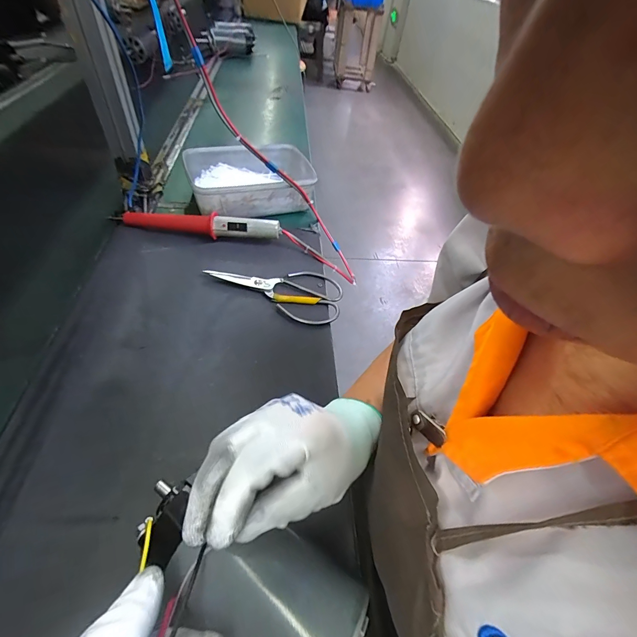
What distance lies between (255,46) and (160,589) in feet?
5.863

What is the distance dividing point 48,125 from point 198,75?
0.590 meters

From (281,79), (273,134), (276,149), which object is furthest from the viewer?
(281,79)

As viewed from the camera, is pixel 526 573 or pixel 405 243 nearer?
pixel 526 573

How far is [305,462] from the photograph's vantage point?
0.211m

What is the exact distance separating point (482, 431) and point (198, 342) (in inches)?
13.77

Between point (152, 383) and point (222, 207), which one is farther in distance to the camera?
point (222, 207)

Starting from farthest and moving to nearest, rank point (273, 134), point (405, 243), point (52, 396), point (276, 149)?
point (405, 243) > point (273, 134) > point (276, 149) > point (52, 396)

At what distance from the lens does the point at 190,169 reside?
628mm

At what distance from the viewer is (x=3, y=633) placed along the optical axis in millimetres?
239

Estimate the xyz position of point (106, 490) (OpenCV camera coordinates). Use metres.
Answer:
(-0.193, 0.156, 0.303)

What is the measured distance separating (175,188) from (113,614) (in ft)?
2.125

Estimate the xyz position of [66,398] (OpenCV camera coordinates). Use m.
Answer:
(-0.263, 0.084, 0.348)

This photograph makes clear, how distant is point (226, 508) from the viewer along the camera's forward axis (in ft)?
0.620

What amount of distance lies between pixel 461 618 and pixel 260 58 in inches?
70.45

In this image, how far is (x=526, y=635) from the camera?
0.351ft

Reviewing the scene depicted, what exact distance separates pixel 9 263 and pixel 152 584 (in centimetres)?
63.9

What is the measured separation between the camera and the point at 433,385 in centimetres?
22.5

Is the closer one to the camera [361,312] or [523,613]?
[523,613]

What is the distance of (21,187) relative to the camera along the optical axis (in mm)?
597

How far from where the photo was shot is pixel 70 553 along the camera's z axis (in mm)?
273

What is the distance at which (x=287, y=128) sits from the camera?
4.007 feet

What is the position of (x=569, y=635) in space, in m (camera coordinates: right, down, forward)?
(0.076, 0.096, 0.101)
